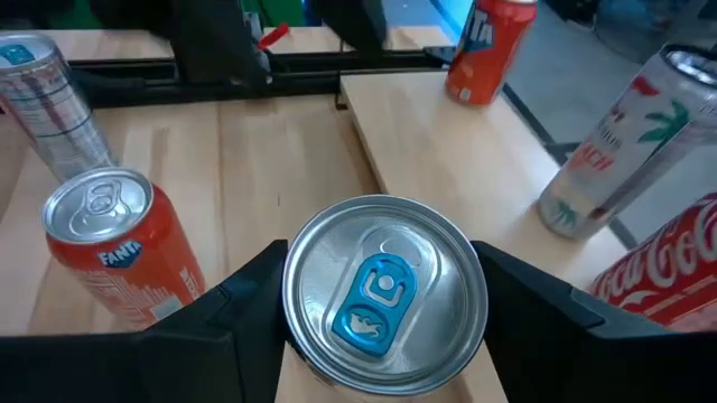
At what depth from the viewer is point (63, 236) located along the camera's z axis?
18.6 centimetres

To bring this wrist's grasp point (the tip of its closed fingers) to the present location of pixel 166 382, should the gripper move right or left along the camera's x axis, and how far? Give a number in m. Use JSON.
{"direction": "left", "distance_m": 0.034}

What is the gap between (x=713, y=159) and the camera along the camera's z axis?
1875 millimetres

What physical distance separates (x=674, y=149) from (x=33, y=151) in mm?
556

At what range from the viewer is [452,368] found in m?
0.079

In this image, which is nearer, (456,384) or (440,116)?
(456,384)

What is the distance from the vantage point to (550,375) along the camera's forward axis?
71mm

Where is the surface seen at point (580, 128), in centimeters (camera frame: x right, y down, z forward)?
(120.1, -37.1, 192.6)

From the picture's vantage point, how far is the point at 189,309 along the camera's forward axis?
66 mm

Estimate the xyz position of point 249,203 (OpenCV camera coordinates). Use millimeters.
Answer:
(-106, 5, 361)

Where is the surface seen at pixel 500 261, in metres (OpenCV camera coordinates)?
(0.036, 0.016, 0.090)

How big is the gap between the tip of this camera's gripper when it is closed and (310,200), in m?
0.269

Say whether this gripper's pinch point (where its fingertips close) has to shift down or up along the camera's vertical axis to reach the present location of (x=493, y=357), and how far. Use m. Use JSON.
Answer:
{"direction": "down", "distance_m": 0.022}

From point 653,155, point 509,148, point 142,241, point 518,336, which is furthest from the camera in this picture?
point 509,148

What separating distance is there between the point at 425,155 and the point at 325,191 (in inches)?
4.30

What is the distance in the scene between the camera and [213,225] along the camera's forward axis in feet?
1.116

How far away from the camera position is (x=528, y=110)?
197.1cm

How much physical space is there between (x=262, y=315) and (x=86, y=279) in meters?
0.180

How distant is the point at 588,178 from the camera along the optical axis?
0.275 meters

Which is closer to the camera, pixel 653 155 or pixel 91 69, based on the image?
pixel 653 155

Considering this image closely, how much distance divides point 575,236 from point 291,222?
25.5 centimetres

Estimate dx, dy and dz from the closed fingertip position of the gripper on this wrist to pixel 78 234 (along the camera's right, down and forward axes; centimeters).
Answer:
(-15.5, 0.1, 7.9)

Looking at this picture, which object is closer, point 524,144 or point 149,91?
point 524,144

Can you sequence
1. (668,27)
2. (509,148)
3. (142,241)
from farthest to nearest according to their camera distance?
(668,27)
(509,148)
(142,241)

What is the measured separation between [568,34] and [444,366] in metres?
3.277

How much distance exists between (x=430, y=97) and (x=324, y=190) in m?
0.174

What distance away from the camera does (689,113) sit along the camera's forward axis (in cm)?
21.4
